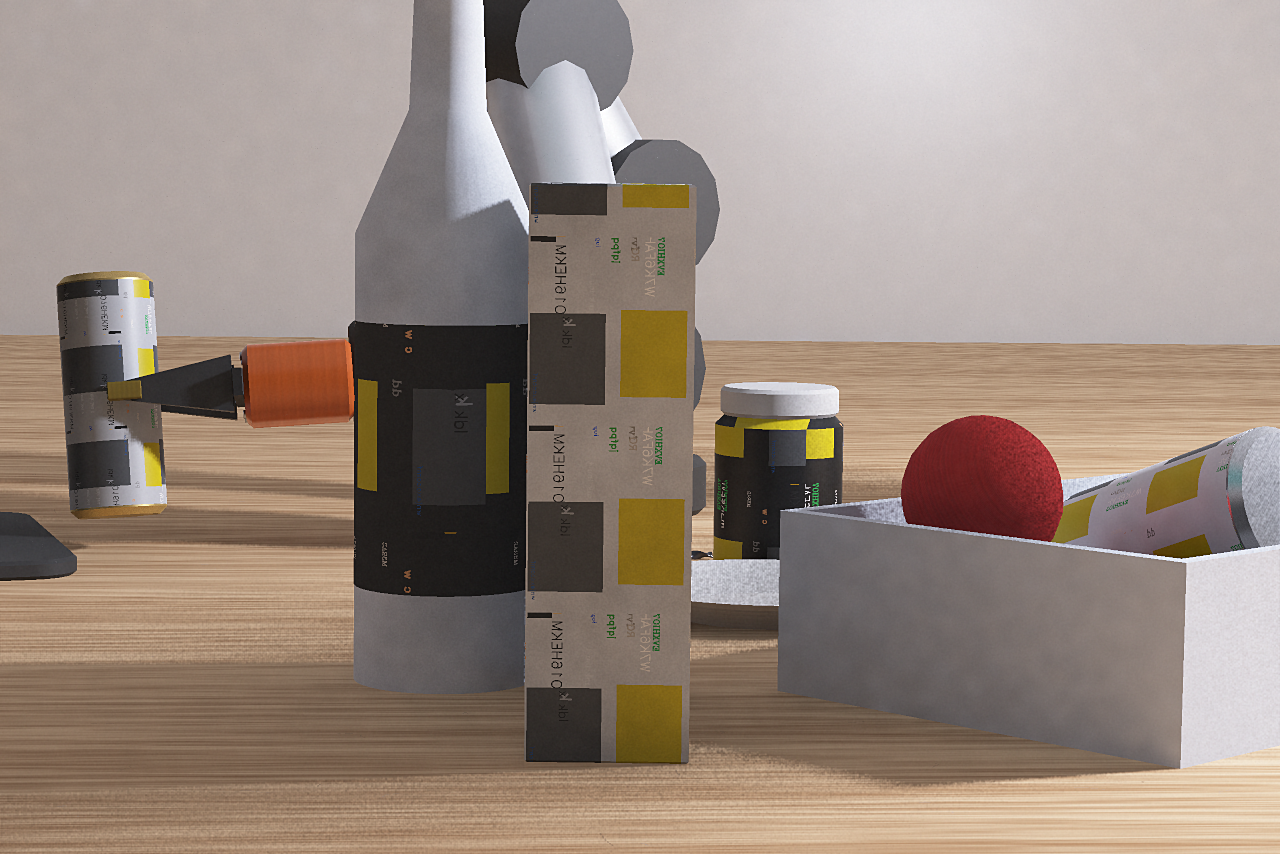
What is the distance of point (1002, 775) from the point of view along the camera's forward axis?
3.241 ft

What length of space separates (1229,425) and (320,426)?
2.607ft

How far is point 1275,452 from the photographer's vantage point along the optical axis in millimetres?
1170

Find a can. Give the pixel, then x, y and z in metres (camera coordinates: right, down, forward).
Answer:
(100,425), at (-0.295, -0.001, 1.517)

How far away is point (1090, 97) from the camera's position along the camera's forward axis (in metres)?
3.643

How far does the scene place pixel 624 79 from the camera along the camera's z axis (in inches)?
66.12

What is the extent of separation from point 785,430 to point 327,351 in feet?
0.865

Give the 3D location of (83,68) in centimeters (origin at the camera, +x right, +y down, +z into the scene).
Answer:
(-71.0, -45.7, 354.3)

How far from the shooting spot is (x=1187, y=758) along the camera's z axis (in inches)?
39.58

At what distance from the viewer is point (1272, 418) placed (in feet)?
8.272

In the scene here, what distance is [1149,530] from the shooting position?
1.179 metres

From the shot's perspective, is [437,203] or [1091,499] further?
[1091,499]

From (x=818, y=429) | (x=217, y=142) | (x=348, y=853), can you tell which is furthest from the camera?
(x=217, y=142)

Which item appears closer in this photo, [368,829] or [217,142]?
[368,829]

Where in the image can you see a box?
[609,472]

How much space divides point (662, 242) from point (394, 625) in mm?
235

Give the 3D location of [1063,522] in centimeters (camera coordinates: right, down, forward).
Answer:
(18.7, 4.2, 122.3)

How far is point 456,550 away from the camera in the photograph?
1125mm

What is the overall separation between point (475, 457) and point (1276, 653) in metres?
0.324
